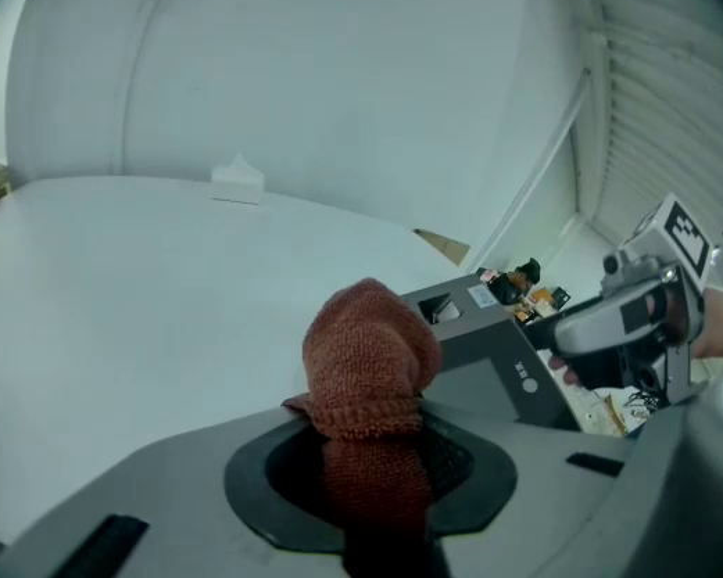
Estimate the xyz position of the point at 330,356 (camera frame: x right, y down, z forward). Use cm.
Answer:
(-1.2, 2.7, 8.1)

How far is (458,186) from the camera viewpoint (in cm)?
88.5

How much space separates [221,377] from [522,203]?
5.768 feet

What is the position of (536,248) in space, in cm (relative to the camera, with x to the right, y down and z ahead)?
(247.4, -59.2, 245.2)

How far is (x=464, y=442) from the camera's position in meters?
0.057

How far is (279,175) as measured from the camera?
0.509 meters

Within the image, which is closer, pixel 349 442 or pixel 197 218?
pixel 349 442

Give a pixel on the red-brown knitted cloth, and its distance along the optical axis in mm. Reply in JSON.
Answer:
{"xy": [364, 355], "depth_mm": 78}

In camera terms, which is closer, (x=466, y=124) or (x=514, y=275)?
(x=466, y=124)

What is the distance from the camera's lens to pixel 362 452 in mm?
62

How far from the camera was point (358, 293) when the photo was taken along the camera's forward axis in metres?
0.098

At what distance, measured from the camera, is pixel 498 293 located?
1.760 metres

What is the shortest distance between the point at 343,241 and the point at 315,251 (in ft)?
0.276

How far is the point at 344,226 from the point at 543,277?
175.04 inches

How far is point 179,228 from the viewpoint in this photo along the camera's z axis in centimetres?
23.7

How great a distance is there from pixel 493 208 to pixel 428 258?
1.008m

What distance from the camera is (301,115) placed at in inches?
17.06

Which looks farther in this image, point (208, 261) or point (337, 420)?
point (208, 261)
